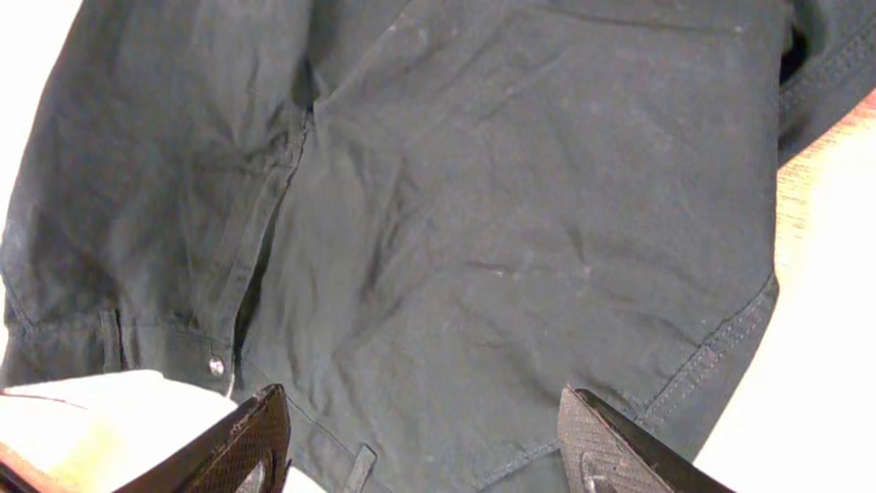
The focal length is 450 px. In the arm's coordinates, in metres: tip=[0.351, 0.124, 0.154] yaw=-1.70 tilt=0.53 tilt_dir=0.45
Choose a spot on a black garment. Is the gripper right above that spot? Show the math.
Black garment: pixel (405, 206)
Going straight down, the gripper lands at: (523, 309)
Offset right in the picture ≈ -0.073 m
Offset up in the picture ≈ 0.060 m
Picture right, in the arm's axes = (cos(yaw), sin(yaw)) = (cos(-1.70), sin(-1.70)) = (-0.129, -0.992)
Picture up, in the arm's axes = (-sin(yaw), cos(yaw)) = (0.992, -0.129)
Move = offset right × picture right + offset up × picture up = -0.073 × (-0.129, -0.992) + 0.060 × (0.992, -0.129) = (0.069, 0.065) m
Goal = tip + move = (0.351, 0.124) + (0.069, 0.065) = (0.420, 0.189) m
Length of the move = √(0.069² + 0.065²) = 0.095 m
Lined up (within 0.02 m)? 0.095 ≥ 0.02, so no
